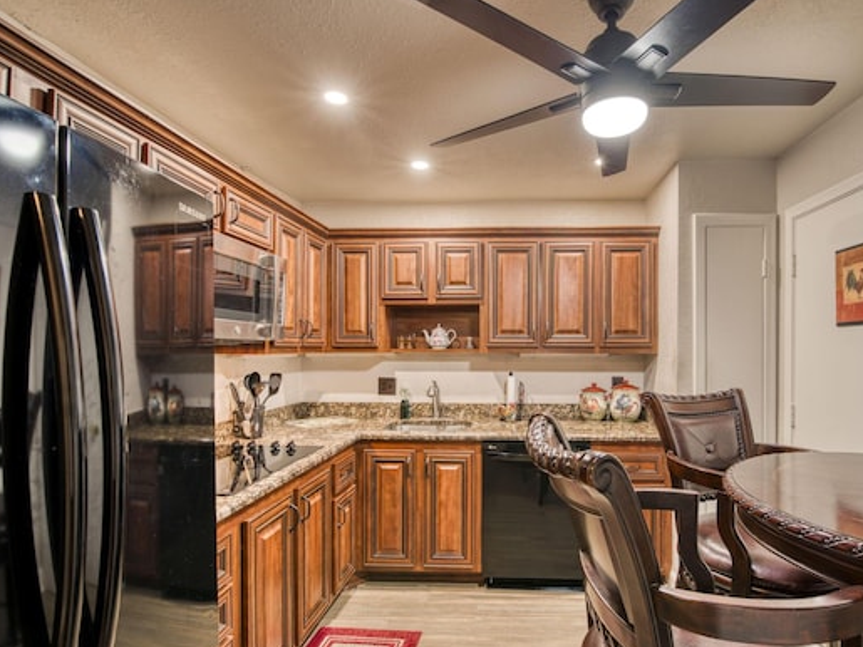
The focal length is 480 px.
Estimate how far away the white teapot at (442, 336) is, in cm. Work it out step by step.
Edges: (424, 336), (457, 336)
Real span ≈ 23.6 cm
Apparent span = 457 - 424 = 33 px
Depth = focal length × real span / apparent span = 480 × 23.6 / 33 = 343.3 cm
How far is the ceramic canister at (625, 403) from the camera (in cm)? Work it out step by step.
Edges: (625, 379), (625, 422)
Real span ≈ 29.4 cm
Apparent span = 422 - 379 = 43 px
Depth = focal length × real span / apparent span = 480 × 29.4 / 43 = 328.2 cm
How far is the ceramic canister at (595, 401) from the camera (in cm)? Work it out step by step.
Edges: (593, 382), (593, 420)
Real span ≈ 26.7 cm
Apparent span = 420 - 382 = 38 px
Depth = focal length × real span / apparent span = 480 × 26.7 / 38 = 337.3 cm
